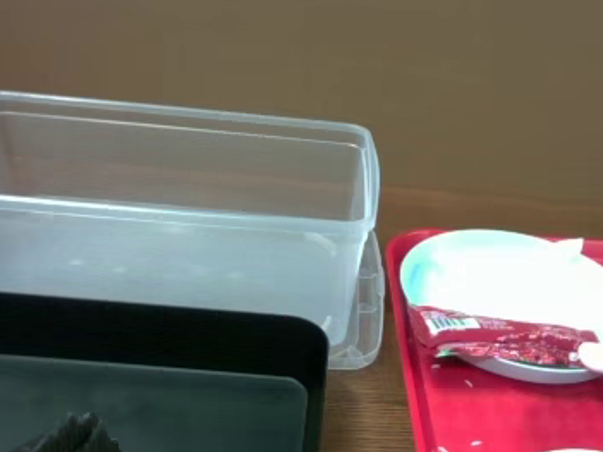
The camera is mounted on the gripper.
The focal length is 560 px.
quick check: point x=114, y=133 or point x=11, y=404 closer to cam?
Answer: Point x=11, y=404, it seems.
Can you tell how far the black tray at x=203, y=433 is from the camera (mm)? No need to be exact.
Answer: I'd say 307 millimeters.
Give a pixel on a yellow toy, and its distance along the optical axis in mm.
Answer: I don't see a yellow toy.
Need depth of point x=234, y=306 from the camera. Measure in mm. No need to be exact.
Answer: Somewhere near 346 millimeters.
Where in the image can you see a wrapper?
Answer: x=504, y=342
